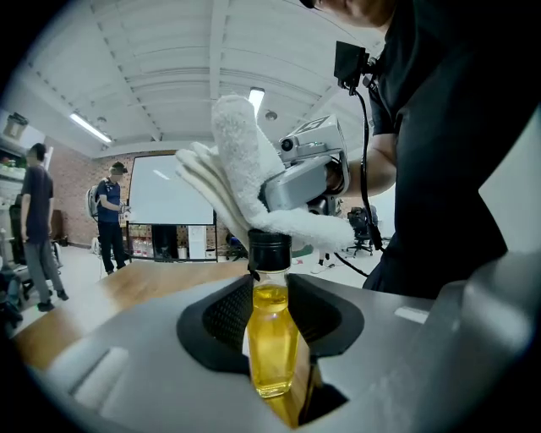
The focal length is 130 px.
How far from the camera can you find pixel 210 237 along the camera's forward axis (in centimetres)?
267.8

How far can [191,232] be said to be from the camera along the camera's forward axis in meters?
2.189

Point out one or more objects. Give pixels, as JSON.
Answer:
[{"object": "black cap", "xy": [270, 251]}, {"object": "bottle", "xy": [270, 339]}]

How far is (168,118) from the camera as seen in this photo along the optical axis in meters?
1.840

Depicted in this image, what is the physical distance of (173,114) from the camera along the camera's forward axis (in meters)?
1.770

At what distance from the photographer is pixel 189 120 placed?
2054 mm

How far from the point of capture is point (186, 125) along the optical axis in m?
2.189
